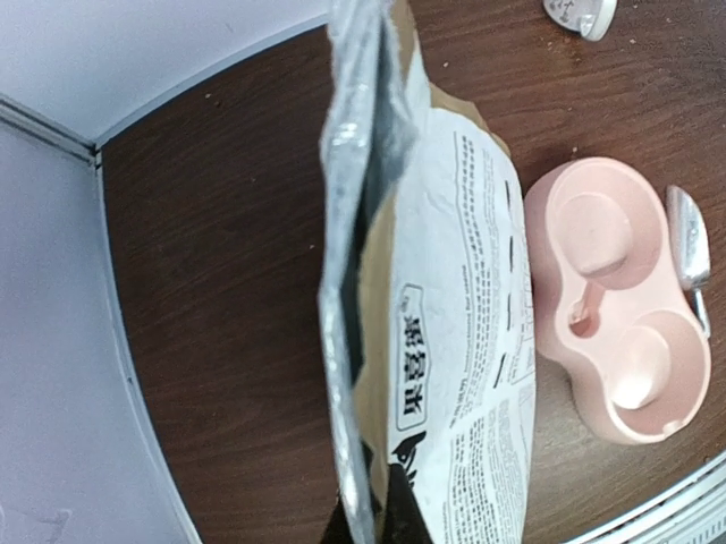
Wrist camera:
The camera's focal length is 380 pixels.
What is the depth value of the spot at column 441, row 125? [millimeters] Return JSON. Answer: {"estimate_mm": 137}
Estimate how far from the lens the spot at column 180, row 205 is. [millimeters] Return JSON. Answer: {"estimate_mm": 425}
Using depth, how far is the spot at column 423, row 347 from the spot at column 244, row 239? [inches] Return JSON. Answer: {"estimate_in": 13.4}
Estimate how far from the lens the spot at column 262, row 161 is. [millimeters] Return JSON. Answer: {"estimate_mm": 415}
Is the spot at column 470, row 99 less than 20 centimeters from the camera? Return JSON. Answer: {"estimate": false}
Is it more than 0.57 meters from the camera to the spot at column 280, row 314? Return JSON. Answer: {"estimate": false}
